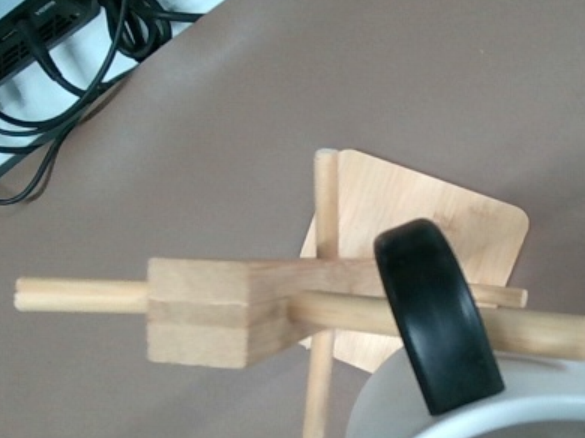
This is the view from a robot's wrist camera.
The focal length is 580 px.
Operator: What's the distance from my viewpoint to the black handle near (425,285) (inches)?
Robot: Approx. 4.3 inches
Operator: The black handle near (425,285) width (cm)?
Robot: Approx. 1.5 centimetres
